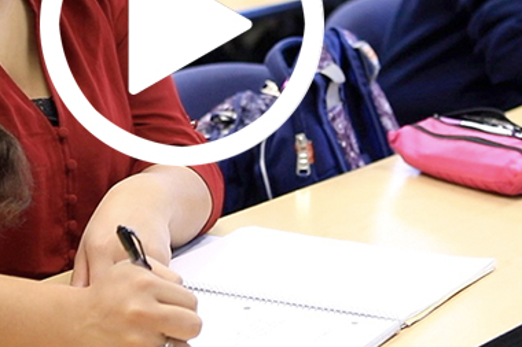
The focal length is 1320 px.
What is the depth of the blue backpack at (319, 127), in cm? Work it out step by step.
Edges: (198, 132), (379, 67)
True size ≈ 29.6 cm
Size in the image = √((379 − 198)² + (132 − 67)²) = 192 px
Depth = focal length × true size / size in the image = 1320 × 29.6 / 192 = 203.5 cm
